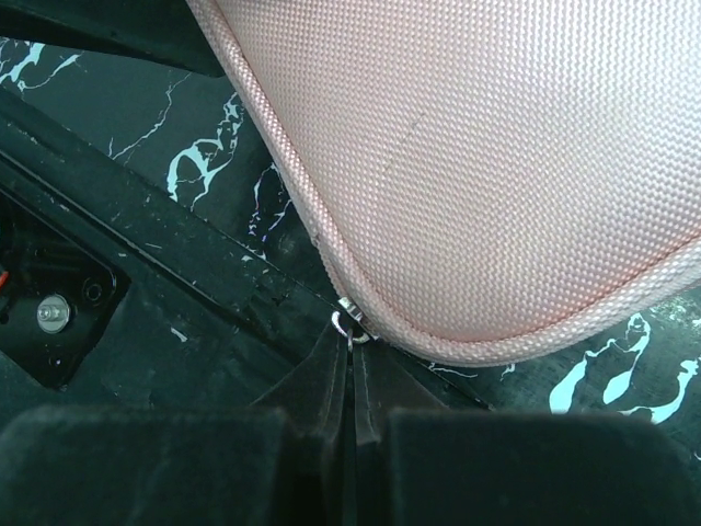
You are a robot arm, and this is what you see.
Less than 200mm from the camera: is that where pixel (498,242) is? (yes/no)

yes

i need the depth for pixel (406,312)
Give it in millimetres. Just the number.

107

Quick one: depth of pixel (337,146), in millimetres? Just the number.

113

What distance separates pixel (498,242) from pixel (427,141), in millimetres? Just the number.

27

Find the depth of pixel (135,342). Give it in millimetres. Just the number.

239

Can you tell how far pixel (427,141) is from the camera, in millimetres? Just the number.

105

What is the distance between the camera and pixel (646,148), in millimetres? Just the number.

93

